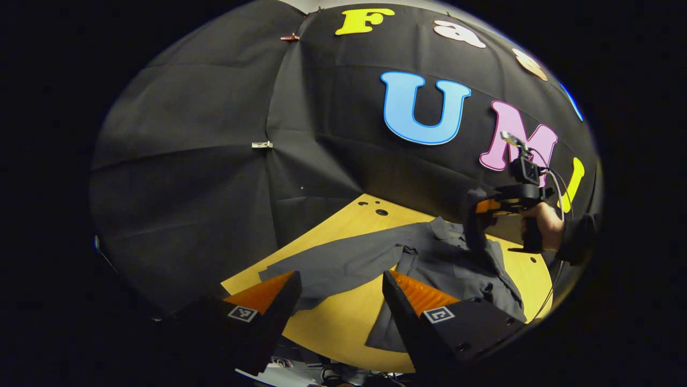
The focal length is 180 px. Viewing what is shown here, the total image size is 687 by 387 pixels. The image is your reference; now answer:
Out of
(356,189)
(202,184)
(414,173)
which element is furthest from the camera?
(356,189)

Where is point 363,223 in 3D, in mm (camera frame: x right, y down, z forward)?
(68, 105, 593)

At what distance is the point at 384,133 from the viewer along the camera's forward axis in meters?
0.61

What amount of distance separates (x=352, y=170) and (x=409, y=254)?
0.51 metres

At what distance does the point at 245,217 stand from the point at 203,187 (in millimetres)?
248

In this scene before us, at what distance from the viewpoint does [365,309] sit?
0.27 metres

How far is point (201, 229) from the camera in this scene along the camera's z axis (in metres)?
0.50

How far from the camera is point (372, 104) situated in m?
0.57

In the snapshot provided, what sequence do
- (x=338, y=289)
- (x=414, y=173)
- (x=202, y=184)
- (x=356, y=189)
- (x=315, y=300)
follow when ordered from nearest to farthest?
(x=315, y=300), (x=338, y=289), (x=202, y=184), (x=414, y=173), (x=356, y=189)

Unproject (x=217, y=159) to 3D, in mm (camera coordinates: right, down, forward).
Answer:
(-477, -161, 506)

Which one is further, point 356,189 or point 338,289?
point 356,189

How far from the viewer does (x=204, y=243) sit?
0.51 meters

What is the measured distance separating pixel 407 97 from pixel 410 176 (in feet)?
1.17

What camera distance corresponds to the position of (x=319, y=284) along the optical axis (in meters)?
0.31

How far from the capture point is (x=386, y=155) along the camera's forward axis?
665mm

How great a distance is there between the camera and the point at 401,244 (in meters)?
0.44

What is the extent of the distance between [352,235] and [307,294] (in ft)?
0.90

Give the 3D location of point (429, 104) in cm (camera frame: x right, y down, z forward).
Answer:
(30.4, -37.3, 46.9)

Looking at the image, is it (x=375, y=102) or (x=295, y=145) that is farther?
(x=295, y=145)

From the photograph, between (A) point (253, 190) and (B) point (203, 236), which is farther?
(A) point (253, 190)

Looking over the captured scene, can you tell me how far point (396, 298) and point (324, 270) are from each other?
28.1cm

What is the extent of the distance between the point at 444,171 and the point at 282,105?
2.490 ft

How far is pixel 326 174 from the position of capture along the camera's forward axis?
32.38 inches
